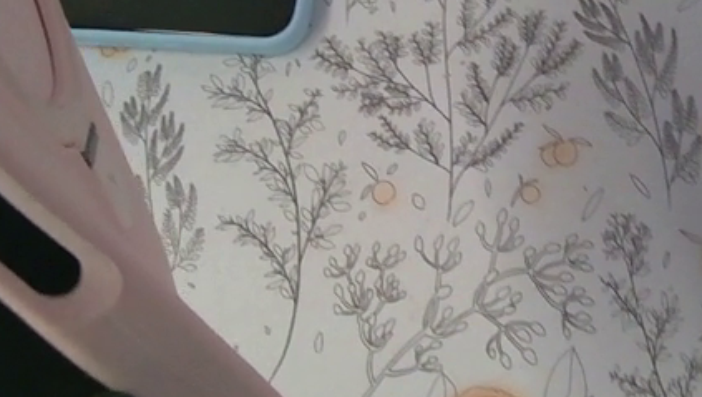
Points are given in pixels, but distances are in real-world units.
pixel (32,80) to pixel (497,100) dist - 20.3 cm.
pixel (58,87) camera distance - 9.8 cm.
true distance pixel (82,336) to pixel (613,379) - 20.3 cm.
